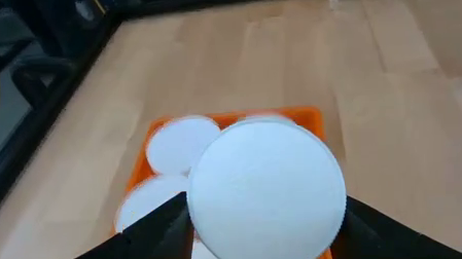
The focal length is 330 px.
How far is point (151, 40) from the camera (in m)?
0.437
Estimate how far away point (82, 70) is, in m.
0.398
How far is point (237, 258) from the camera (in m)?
0.098
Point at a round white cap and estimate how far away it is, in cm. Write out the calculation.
Location: (267, 188)
Edge pixels: (211, 144), (324, 250)
Size in the image = √((324 − 211)² + (250 − 144)²) = 155 px
True size ≈ 4.6 cm
Distance from the camera = focal length × true size / size in the image = 330 × 4.6 / 155 = 9.8 cm
